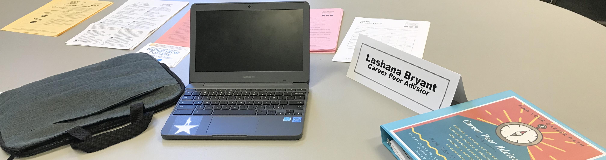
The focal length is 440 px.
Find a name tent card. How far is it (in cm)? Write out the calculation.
Pixel: (404, 76)
Edge pixels: (353, 56), (466, 101)
Span in the image = √((466 - 353)² + (101 - 56)²) = 122 px
True span ≈ 25.4 cm
Distance = focal length × true span / span in the image = 440 × 25.4 / 122 = 91.6 cm
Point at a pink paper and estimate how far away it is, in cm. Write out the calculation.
Pixel: (324, 30)
Edge pixels: (320, 52), (328, 8)
Span in the image = √((328 - 320)² + (52 - 8)²) = 45 px
True span ≈ 13.0 cm
Distance = focal length × true span / span in the image = 440 × 13.0 / 45 = 127.1 cm
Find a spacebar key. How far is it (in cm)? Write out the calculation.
Pixel: (234, 112)
Edge pixels: (213, 112), (256, 112)
Span in the image = 256 - 213 = 43 px
True span ≈ 9.0 cm
Distance = focal length × true span / span in the image = 440 × 9.0 / 43 = 92.1 cm
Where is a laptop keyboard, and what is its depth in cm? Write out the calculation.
Pixel: (242, 101)
Edge pixels: (177, 104), (305, 100)
Span in the image = √((305 - 177)² + (104 - 100)²) = 128 px
True span ≈ 27.1 cm
Distance = focal length × true span / span in the image = 440 × 27.1 / 128 = 93.2 cm
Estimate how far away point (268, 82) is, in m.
0.994
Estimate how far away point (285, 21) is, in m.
1.009
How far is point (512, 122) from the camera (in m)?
0.776
